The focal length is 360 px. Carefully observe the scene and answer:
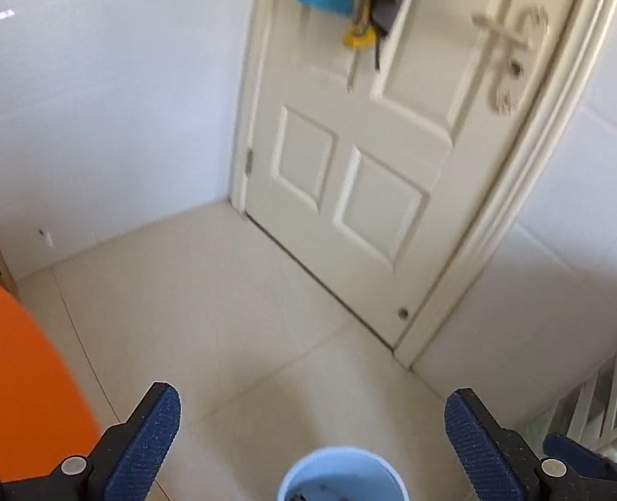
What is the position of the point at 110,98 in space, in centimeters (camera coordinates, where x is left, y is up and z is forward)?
(46.7, 36.7, 73.1)

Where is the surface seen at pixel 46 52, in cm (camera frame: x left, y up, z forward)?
(55.9, 43.7, 55.5)

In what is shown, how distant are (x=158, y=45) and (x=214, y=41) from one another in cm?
13.8

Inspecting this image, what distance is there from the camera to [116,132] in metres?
0.801

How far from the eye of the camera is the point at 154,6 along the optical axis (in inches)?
24.59

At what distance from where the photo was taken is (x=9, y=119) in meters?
0.596

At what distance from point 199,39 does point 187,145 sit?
0.304 metres

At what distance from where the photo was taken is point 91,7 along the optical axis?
1.788 feet

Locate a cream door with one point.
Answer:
[369,143]

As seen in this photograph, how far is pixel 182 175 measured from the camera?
3.311 ft

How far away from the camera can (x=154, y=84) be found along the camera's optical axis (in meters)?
0.768

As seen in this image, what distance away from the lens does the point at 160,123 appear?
854 millimetres

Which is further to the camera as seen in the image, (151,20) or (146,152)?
(146,152)

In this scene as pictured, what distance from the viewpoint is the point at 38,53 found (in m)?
0.544

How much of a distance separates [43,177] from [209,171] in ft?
1.597

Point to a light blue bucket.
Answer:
(343, 451)

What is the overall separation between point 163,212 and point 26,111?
1.758 feet
